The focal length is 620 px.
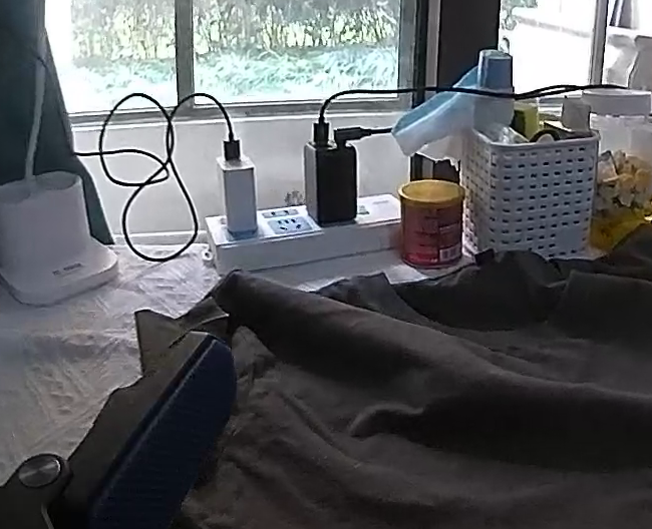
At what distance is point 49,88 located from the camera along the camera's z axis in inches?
18.41

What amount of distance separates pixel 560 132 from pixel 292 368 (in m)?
0.29

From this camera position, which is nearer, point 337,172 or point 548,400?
point 548,400

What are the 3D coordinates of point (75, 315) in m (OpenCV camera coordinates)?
(-0.197, 0.044, 0.453)

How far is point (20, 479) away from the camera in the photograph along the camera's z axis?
78 mm

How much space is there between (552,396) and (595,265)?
0.17m

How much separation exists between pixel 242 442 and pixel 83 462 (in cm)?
24.3

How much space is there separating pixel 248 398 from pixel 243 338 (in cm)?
7.1

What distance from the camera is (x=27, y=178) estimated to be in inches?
19.52

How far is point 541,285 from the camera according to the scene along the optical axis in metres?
0.42

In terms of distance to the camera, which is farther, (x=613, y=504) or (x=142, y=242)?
(x=142, y=242)

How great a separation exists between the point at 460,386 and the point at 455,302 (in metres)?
0.11

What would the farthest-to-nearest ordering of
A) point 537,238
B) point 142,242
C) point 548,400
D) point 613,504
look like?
point 142,242 > point 537,238 > point 548,400 > point 613,504

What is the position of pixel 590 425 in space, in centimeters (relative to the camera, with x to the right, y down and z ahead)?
(13.7, 9.1, 30.5)

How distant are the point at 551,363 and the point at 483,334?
5.5 cm

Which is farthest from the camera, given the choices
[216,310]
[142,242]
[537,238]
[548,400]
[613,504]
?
[142,242]

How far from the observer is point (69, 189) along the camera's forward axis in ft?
1.64

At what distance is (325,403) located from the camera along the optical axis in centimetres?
35.8

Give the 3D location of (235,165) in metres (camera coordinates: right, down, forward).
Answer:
(-0.079, -0.081, 0.523)

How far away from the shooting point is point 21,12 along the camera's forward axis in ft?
1.38

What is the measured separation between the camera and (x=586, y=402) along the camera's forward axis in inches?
12.21

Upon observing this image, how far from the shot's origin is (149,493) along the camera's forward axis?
8.9 centimetres

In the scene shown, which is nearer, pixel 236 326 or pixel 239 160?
pixel 236 326
